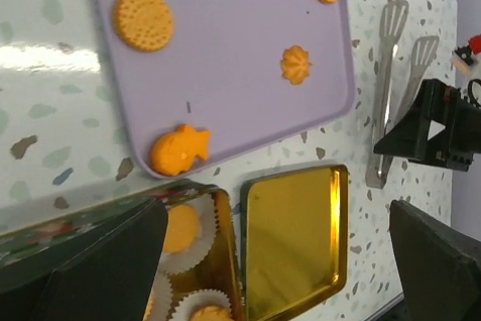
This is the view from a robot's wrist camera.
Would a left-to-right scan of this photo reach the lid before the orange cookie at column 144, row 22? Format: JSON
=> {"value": "no"}
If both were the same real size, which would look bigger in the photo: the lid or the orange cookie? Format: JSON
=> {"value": "the orange cookie"}
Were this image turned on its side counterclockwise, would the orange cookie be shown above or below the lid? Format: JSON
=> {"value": "below"}
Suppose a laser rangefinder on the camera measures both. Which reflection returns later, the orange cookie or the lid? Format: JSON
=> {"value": "the lid"}
